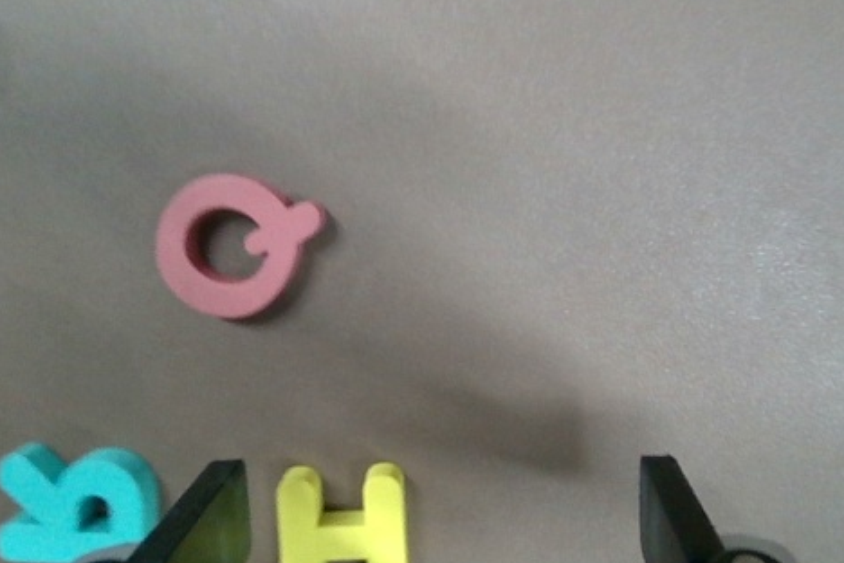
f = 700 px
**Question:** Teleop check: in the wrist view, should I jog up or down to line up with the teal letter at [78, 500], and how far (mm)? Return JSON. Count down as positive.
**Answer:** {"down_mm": 6}

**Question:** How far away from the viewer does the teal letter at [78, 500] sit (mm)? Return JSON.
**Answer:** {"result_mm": 161}

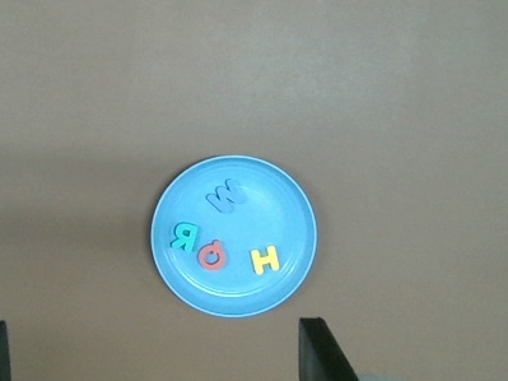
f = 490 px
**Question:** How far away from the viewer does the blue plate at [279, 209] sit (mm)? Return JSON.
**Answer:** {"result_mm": 596}

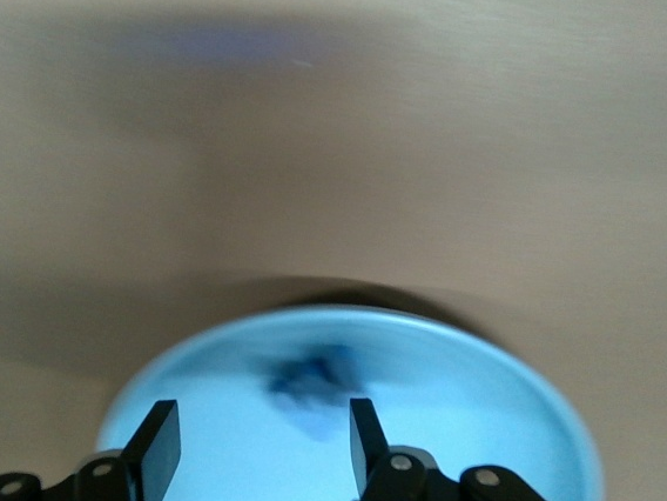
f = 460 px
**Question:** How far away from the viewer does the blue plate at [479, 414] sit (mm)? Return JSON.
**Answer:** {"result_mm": 176}

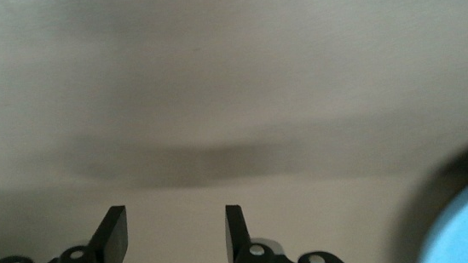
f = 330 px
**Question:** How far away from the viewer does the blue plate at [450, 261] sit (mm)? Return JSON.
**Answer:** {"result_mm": 198}

